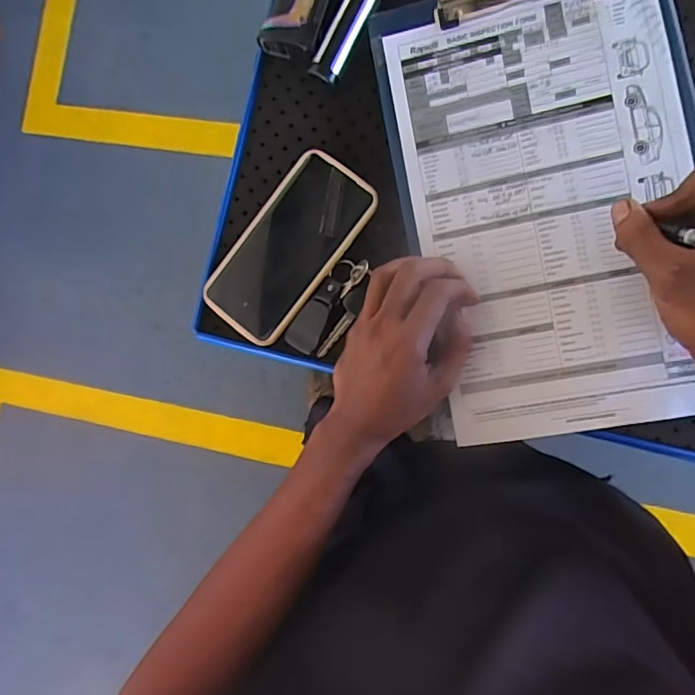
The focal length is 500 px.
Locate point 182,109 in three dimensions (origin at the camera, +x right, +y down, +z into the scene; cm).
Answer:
(-53.9, -78.0, 163.8)

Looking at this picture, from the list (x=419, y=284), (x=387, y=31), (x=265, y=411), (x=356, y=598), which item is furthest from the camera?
(x=265, y=411)

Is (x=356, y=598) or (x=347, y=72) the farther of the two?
(x=347, y=72)

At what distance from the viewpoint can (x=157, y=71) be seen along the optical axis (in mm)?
1638

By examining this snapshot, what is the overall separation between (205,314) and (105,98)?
5.180 ft

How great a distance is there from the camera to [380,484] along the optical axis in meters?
0.46

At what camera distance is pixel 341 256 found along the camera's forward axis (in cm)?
43.6

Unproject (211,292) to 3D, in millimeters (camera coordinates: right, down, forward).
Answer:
(-123, -50, 453)

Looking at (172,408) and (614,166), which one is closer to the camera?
(614,166)

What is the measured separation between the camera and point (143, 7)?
1672 millimetres

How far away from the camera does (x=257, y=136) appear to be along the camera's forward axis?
1.526 feet

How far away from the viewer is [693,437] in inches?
15.20

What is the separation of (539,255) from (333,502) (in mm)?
250

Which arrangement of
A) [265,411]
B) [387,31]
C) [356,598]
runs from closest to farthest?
1. [356,598]
2. [387,31]
3. [265,411]

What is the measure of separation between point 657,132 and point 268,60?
13.25 inches

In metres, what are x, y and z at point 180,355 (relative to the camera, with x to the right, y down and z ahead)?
(-0.479, 0.024, 1.433)

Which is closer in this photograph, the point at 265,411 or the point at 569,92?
the point at 569,92

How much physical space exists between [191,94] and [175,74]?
0.262ft

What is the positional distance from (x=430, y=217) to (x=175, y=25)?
1653 mm

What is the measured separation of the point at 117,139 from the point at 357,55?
1465 millimetres

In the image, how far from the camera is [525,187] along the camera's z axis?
40.0 cm

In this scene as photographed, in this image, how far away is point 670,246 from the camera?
31.7 cm

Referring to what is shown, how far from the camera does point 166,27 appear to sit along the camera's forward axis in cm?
163.7
